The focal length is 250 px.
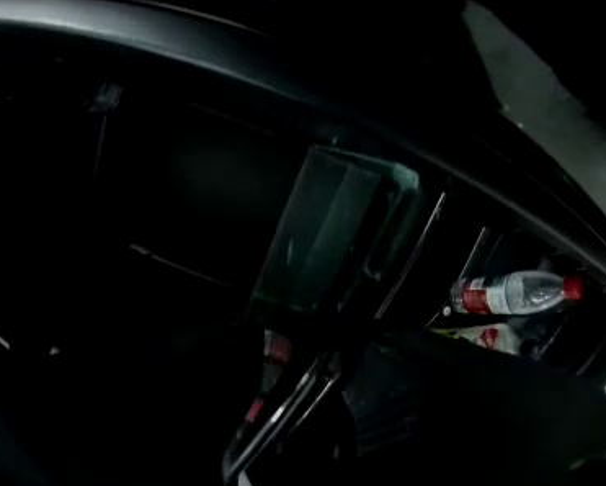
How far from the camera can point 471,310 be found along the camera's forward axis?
394mm

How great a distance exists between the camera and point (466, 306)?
1.319ft

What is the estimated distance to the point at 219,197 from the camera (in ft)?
1.302

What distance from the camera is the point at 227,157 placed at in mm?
369

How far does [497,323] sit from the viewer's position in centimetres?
34.1

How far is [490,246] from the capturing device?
42.8 cm

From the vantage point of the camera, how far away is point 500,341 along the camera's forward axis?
0.311m

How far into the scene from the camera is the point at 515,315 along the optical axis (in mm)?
332

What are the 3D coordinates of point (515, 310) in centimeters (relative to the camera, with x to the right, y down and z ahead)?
(33.4, 11.8, 32.3)

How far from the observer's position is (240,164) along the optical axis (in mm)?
376
